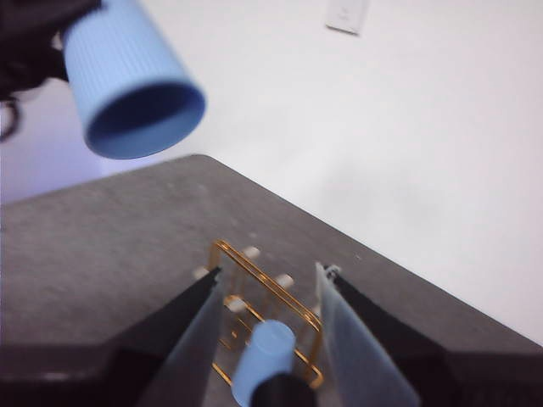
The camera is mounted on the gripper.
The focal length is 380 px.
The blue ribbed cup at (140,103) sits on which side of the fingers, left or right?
left
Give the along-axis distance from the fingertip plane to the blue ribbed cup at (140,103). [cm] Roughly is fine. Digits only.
16
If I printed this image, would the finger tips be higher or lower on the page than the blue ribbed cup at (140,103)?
lower
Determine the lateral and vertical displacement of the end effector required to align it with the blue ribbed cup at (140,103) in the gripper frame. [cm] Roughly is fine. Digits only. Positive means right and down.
-9, -4
